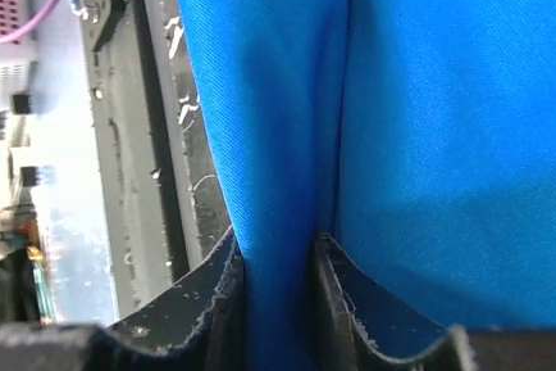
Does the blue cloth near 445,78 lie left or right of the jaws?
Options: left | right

right

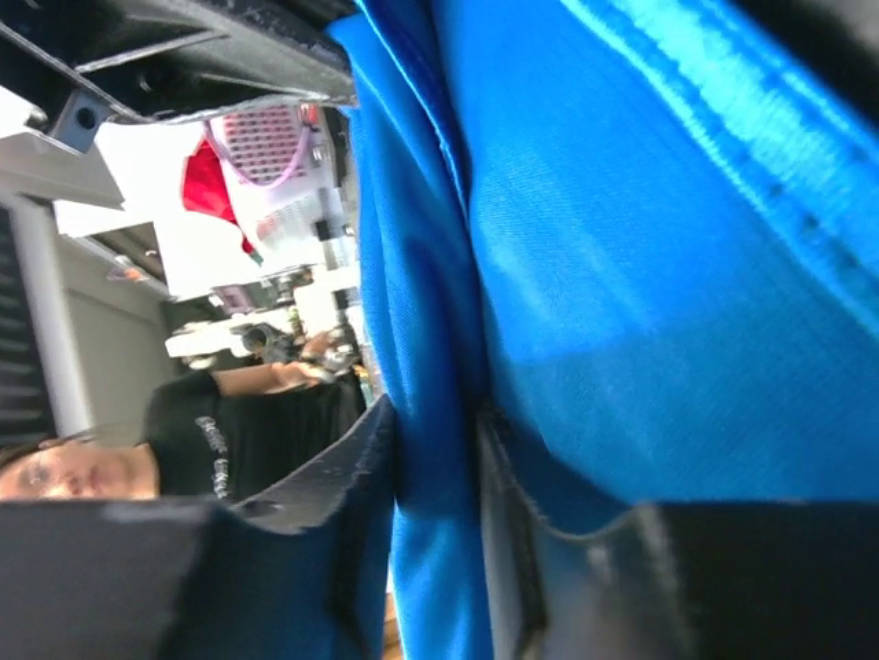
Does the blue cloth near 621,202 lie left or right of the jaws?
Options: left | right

right

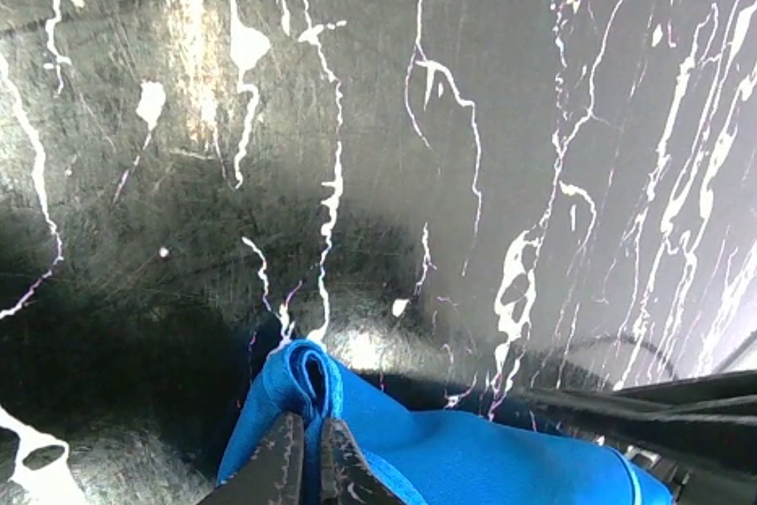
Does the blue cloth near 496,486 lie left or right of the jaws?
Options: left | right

right

